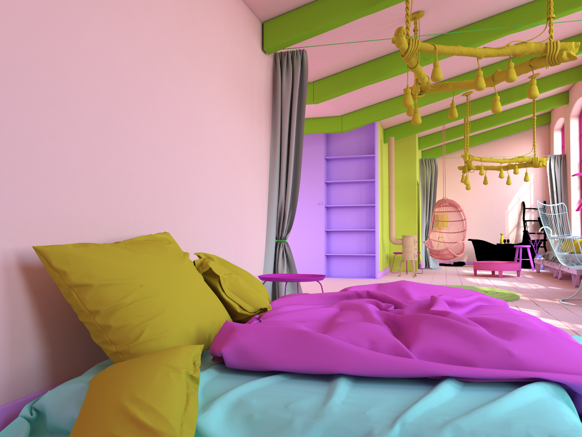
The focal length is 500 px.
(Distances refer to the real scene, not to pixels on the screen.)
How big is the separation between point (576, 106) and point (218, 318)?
11.3 meters

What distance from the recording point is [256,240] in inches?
191

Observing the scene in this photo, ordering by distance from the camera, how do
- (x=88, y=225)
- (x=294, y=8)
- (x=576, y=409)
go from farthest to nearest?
(x=294, y=8), (x=88, y=225), (x=576, y=409)

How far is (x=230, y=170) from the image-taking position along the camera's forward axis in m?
4.27

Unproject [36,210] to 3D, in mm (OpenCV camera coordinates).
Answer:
(-1128, -62, 2235)

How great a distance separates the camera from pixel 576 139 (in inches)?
449

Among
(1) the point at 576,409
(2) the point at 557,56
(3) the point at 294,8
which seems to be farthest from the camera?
(3) the point at 294,8

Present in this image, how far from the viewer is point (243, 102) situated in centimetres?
457

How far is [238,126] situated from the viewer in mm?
4449

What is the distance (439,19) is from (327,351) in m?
5.26

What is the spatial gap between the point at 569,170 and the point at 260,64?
30.6 feet

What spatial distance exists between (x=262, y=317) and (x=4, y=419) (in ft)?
3.92

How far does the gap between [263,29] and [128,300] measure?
3795mm

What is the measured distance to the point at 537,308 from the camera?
560cm

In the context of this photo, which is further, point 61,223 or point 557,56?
point 557,56

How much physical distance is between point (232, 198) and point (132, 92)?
5.02 feet

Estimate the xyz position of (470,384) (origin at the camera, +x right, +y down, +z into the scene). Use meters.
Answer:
(0.69, 0.61, 1.94)

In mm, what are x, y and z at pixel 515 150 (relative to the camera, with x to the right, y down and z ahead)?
(6159, -2026, 13846)

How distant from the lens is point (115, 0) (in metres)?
2.79

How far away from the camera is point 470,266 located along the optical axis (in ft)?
44.1

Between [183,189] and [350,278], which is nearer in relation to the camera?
[183,189]

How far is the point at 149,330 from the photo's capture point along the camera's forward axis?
2.08 metres
